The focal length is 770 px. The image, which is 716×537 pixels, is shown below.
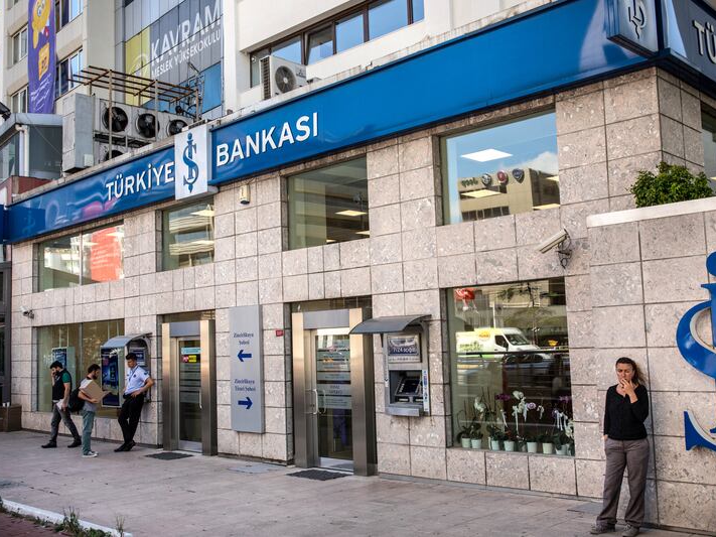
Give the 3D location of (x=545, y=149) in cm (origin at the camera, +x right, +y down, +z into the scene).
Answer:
(226, -143, 929)

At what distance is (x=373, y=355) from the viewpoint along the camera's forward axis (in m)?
11.0

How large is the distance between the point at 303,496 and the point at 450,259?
3.50 m

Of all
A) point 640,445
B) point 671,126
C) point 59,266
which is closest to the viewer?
point 640,445

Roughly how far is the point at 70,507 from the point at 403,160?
608 cm

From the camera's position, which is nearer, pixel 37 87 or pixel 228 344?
pixel 228 344

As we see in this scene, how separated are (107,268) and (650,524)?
1261 centimetres

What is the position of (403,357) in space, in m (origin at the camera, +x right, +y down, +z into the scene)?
(0.60, 1.18, 10.27)

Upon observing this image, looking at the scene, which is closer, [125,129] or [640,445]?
[640,445]

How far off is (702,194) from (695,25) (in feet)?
8.65

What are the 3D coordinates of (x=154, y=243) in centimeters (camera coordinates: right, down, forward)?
(-397, -49, 1509)

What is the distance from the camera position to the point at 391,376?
10.4 m

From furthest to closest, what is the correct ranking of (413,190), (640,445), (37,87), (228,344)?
(37,87), (228,344), (413,190), (640,445)

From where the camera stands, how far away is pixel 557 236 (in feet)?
27.6

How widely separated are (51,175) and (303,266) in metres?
11.5

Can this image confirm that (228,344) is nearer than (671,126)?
No

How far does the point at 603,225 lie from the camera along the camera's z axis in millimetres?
7652

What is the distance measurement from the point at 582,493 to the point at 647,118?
4.12 meters

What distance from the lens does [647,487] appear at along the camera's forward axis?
727cm

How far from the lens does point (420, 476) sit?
10078 mm

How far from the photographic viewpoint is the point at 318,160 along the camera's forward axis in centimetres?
1183

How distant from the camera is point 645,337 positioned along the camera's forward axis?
735 cm

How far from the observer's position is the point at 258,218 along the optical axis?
12806 mm
